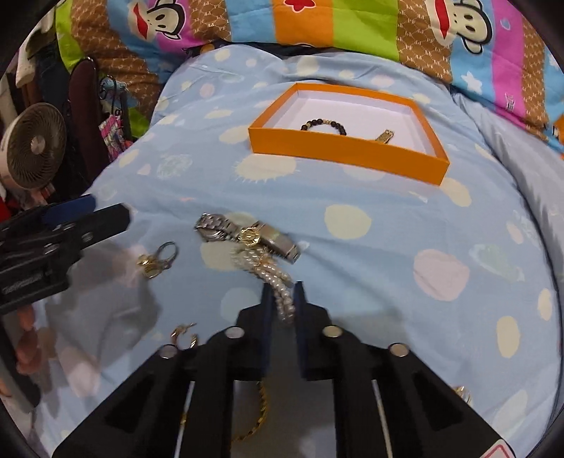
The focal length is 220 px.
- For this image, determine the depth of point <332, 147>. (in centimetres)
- Approx. 19.0 cm.
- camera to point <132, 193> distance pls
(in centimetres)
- Approx. 20.8 cm.
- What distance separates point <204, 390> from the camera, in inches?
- Approx. 1.9 in.
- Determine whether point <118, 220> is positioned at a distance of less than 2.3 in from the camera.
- No.
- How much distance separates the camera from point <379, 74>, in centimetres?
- Approx. 31.4 cm.
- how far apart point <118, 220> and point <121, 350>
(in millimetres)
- Approx. 91 mm.
